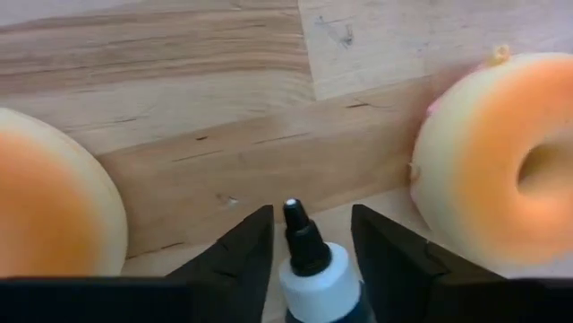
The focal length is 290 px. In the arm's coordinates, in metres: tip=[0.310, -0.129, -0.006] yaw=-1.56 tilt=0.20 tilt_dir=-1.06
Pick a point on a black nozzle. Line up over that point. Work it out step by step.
Black nozzle: pixel (308, 260)
Going straight down, the gripper lands at: (315, 214)
Gap right in the picture ~ -0.006 m
Gap up in the picture ~ -0.009 m
Picture right, in the arm's axes = (cos(yaw), sin(yaw)) = (cos(-1.56), sin(-1.56)) = (0.011, -1.000)
Picture up, in the arm's axes = (-sin(yaw), cos(yaw)) = (1.000, 0.011)
Move = gap right * picture right + gap up * picture up = -0.006 * (0.011, -1.000) + (-0.009) * (1.000, 0.011) = (-0.009, 0.006) m
New position = tip + move = (0.310, -0.129) + (-0.009, 0.006) = (0.301, -0.123) m
Distance to move = sqrt((-0.009)**2 + 0.006**2) = 0.011 m
Lined up before the move (within 0.02 m)? 0.011 < 0.02, so yes
